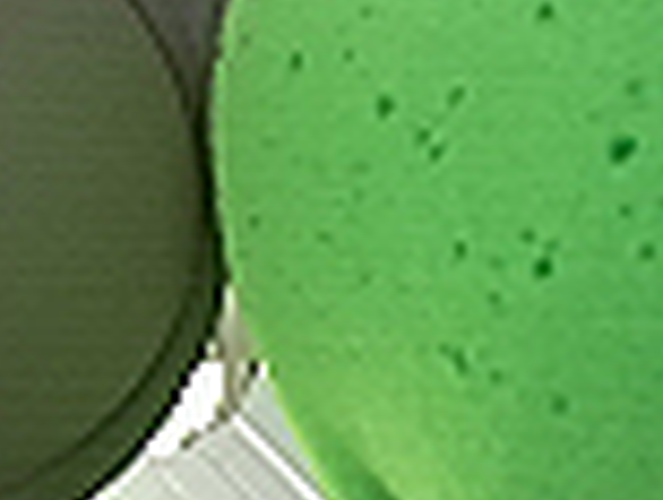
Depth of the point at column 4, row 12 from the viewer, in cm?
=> 13.4
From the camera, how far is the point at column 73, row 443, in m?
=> 0.141
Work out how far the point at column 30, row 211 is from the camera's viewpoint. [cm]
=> 13.6
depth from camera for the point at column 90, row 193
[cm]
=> 14.2
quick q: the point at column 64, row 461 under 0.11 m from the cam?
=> No
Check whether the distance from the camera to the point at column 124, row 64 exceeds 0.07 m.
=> Yes
